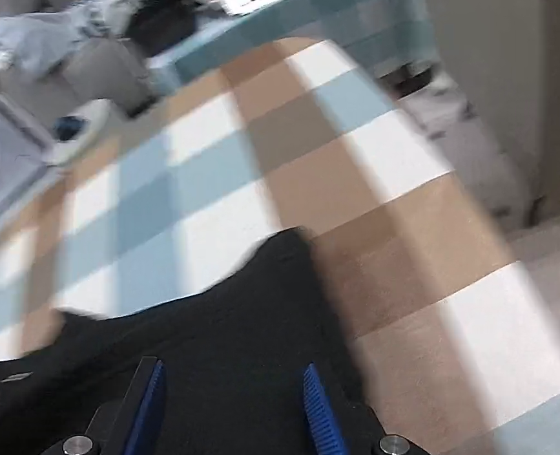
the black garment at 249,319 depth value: 20 centimeters.
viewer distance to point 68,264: 34 centimeters.
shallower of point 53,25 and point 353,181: Point 353,181.
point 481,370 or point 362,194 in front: Point 481,370.
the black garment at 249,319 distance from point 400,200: 11 centimeters.
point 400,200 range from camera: 22 centimeters.
